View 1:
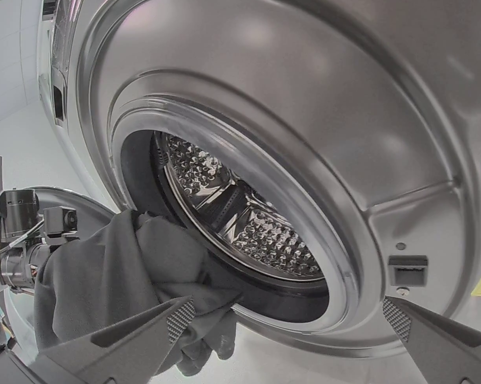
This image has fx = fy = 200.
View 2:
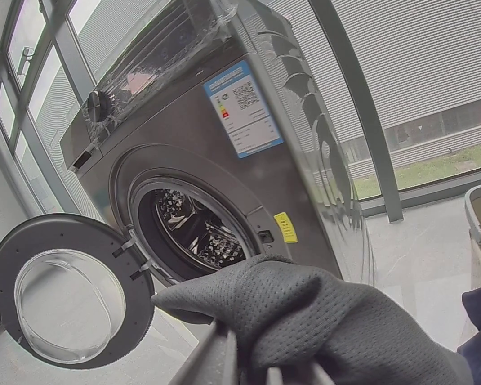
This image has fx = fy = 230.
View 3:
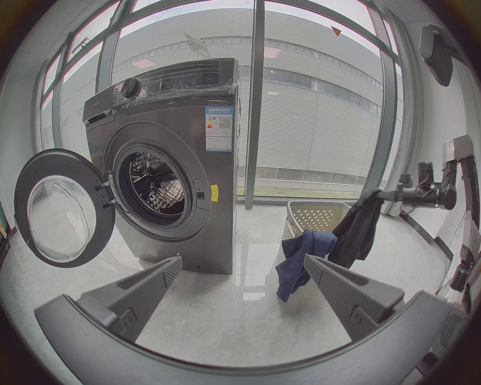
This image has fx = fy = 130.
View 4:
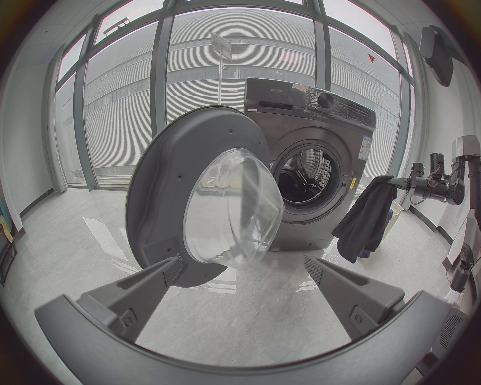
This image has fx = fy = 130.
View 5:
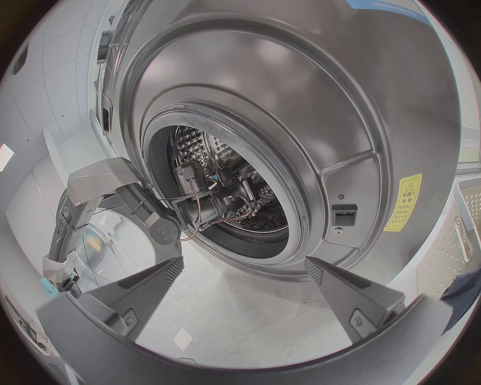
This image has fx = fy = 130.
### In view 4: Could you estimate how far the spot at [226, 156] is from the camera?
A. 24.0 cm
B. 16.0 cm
A. 24.0 cm

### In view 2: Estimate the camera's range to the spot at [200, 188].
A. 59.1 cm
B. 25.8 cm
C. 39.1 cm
C. 39.1 cm

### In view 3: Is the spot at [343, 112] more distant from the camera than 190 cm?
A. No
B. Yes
A. No

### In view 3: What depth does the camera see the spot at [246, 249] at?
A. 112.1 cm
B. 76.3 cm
B. 76.3 cm

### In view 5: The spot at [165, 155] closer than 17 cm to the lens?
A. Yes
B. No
B. No

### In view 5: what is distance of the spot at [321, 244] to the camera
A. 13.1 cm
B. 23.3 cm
A. 13.1 cm

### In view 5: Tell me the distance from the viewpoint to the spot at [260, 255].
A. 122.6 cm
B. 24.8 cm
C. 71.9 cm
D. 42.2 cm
B. 24.8 cm

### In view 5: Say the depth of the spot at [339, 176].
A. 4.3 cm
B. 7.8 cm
B. 7.8 cm

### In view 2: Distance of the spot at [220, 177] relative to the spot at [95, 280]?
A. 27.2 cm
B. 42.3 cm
B. 42.3 cm

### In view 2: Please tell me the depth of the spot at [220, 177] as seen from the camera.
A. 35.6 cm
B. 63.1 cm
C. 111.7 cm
A. 35.6 cm

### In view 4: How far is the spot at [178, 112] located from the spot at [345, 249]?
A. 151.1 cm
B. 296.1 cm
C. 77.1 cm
A. 151.1 cm

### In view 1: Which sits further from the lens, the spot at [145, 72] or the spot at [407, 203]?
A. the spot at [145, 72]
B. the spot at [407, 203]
A. the spot at [145, 72]

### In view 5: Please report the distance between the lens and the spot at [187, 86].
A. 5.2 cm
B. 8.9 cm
B. 8.9 cm

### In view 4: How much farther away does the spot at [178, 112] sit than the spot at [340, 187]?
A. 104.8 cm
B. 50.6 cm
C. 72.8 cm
B. 50.6 cm

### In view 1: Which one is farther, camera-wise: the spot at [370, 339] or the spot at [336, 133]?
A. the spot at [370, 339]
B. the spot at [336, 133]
A. the spot at [370, 339]

